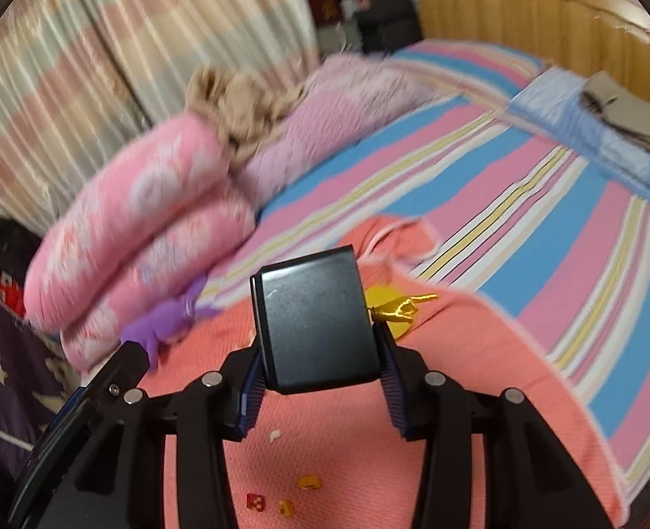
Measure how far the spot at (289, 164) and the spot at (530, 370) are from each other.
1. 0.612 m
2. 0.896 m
1.
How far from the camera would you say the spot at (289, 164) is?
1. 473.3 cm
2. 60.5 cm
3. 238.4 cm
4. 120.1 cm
2.
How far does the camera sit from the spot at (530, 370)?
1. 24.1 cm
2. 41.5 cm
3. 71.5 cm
1.
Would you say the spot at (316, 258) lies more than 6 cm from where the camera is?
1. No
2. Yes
2.
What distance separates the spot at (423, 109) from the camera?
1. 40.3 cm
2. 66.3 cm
2.
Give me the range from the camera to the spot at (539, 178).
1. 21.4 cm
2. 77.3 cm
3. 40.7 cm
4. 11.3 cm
3.
